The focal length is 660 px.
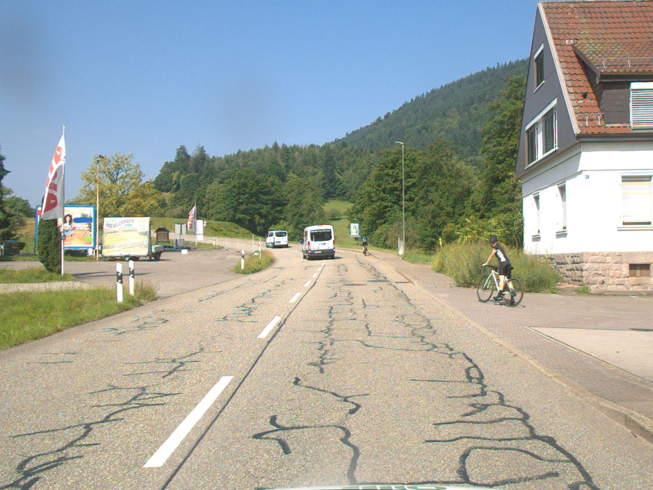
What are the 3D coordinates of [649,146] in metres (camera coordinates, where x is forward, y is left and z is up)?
(20.98, -10.55, 3.06)

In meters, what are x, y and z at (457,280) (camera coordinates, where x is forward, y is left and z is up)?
(21.93, -4.40, -1.15)

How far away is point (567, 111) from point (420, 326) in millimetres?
13489

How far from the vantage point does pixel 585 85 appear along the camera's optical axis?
22228mm

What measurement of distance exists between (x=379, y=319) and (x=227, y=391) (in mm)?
6043

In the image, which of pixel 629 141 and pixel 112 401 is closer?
pixel 112 401

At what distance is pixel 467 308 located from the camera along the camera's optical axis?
14.2 meters

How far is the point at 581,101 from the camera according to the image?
71.6ft

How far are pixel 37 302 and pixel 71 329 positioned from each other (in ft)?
19.0

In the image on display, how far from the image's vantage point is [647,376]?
7152 millimetres

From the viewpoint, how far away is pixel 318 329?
36.9ft

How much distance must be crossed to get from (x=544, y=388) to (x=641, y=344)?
3792mm

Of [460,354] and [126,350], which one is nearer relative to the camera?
[460,354]

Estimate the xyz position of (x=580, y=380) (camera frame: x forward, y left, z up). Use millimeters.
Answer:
(7038, -2759, -1407)

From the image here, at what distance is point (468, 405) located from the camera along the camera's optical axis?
6.13 meters

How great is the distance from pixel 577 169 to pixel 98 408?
62.7 feet

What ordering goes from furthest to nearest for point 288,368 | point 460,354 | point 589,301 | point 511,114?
point 511,114 → point 589,301 → point 460,354 → point 288,368

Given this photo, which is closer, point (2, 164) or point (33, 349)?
point (33, 349)

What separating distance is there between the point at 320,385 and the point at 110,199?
6915cm

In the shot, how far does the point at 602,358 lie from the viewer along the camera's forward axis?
8.33 metres

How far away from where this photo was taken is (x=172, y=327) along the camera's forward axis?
12.0 metres

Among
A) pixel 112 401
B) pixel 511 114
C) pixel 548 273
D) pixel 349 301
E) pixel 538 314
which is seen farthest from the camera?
pixel 511 114

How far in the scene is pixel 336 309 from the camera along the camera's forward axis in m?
14.2
